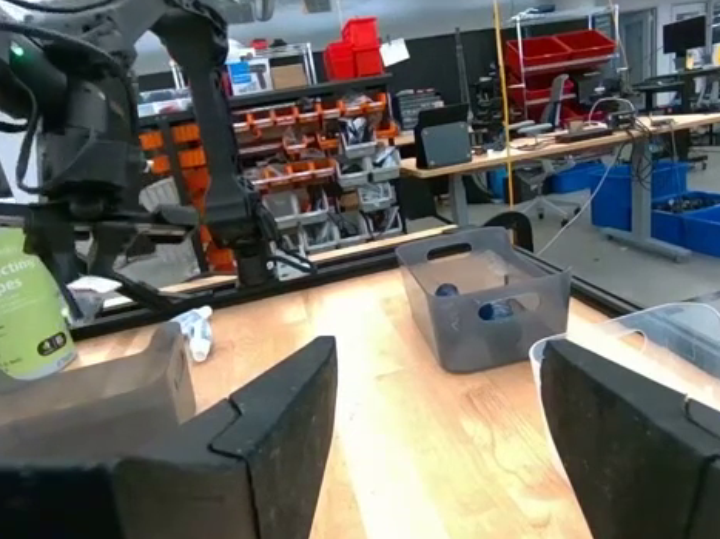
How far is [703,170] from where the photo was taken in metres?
4.218

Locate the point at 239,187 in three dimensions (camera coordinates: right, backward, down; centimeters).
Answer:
(-16.5, -70.5, -11.4)

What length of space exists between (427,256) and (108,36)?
40.7cm

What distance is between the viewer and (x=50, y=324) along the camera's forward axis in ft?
2.106

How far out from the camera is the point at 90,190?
40.2cm

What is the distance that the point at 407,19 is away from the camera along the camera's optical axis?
395.8cm

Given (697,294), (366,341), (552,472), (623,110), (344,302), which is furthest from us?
(623,110)

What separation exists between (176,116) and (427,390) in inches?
93.31

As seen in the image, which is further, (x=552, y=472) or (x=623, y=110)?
(x=623, y=110)

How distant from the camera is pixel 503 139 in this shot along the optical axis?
267.0cm

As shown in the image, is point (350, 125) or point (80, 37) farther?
point (350, 125)

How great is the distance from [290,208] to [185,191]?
565mm

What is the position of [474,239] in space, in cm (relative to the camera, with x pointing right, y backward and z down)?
(15.1, -65.1, -4.0)

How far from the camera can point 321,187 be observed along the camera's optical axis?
2362 mm

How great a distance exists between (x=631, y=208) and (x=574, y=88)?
3.663 ft

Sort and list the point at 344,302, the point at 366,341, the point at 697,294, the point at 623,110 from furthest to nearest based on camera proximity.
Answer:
1. the point at 623,110
2. the point at 697,294
3. the point at 344,302
4. the point at 366,341

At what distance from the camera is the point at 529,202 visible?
3.493 meters

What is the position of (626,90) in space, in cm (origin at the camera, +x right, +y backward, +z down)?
(165.8, -299.8, -111.6)

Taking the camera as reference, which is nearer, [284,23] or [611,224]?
[611,224]

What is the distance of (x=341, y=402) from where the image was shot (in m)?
0.457

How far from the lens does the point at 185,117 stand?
2.446 metres

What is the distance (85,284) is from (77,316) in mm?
26

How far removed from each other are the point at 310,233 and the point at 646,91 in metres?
2.522
